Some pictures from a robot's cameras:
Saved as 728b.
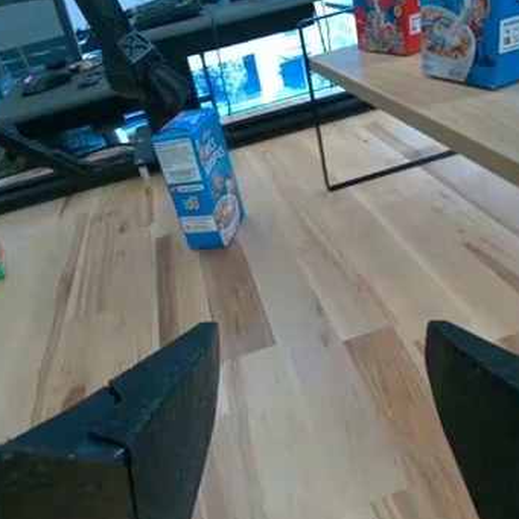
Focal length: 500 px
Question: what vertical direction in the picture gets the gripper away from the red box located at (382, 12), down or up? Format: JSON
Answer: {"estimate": "down"}

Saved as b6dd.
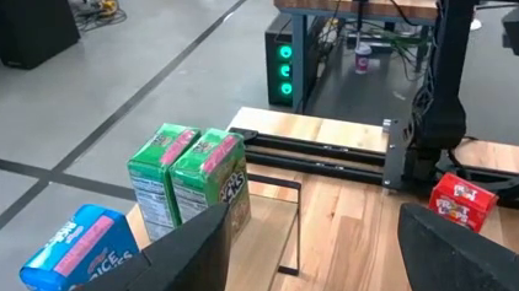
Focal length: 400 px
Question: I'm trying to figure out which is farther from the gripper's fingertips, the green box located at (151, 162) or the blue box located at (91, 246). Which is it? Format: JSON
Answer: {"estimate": "green box"}

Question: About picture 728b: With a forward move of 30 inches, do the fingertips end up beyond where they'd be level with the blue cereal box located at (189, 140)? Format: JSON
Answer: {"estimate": true}

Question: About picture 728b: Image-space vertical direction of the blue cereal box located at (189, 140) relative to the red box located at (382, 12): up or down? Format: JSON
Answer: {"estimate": "down"}

